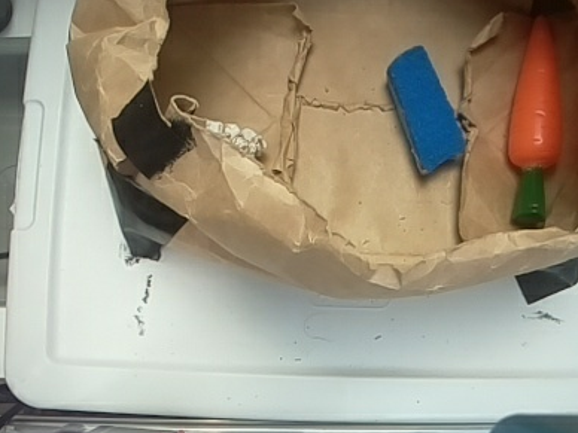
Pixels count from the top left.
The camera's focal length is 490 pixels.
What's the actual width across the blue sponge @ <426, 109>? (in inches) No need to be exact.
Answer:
1 in.
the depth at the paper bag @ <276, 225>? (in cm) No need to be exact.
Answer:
17 cm.
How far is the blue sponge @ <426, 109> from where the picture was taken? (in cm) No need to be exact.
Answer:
28 cm.
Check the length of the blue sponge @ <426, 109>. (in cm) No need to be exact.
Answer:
7 cm.
